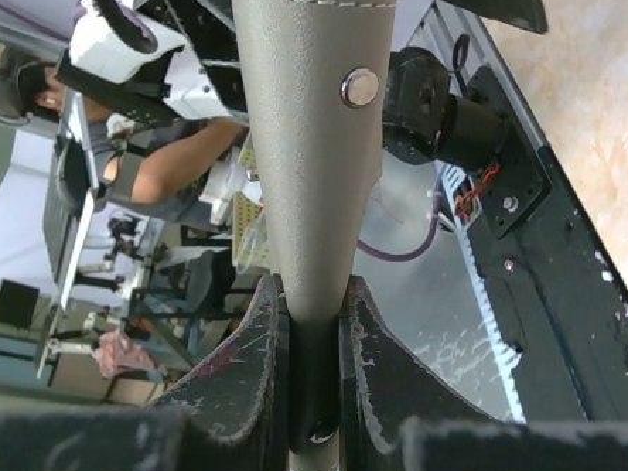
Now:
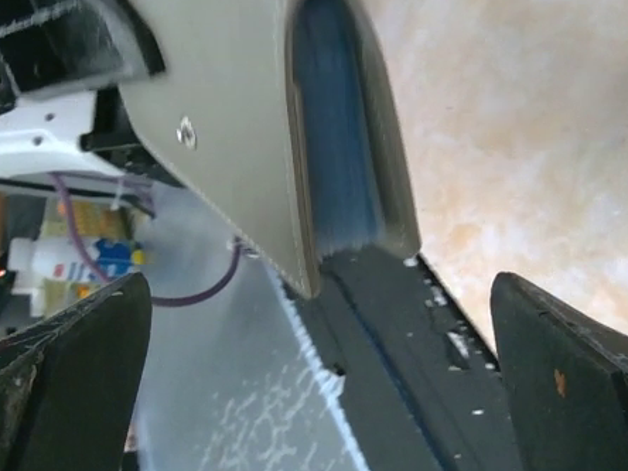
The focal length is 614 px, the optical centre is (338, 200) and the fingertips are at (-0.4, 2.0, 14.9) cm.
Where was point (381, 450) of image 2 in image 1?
[544, 419]
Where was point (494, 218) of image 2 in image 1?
out of view
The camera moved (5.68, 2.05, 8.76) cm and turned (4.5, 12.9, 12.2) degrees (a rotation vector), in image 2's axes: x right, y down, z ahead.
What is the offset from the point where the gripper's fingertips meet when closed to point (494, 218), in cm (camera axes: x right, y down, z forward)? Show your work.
Match in image 1: out of view, so can't triangulate
Depth ≈ 31.6 cm
Right of the camera = (x − centre x) × depth / focal length = (494 − 338) × 31.6 / 614 = 8.0 cm
Down from the camera = (y − centre y) × depth / focal length = (218 − 200) × 31.6 / 614 = 0.9 cm
From the fingertips = (right, down, depth) − fingertips = (8.0, 0.9, 31.6) − (-0.4, 2.0, 14.9) = (8.4, -1.1, 16.7) cm
Between the fingers? no
